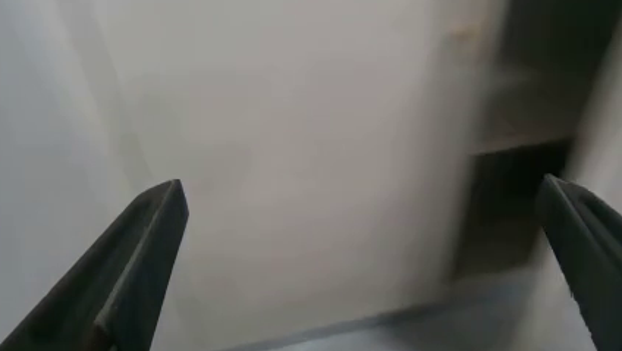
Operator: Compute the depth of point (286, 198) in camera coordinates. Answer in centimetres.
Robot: 59.5 centimetres
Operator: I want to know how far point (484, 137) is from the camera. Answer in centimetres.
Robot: 60.0 centimetres
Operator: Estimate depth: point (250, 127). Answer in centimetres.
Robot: 52.8 centimetres
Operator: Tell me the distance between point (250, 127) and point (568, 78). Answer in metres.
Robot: 0.382 metres
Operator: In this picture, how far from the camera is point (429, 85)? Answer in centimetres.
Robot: 54.3 centimetres
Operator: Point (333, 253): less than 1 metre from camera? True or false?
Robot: true
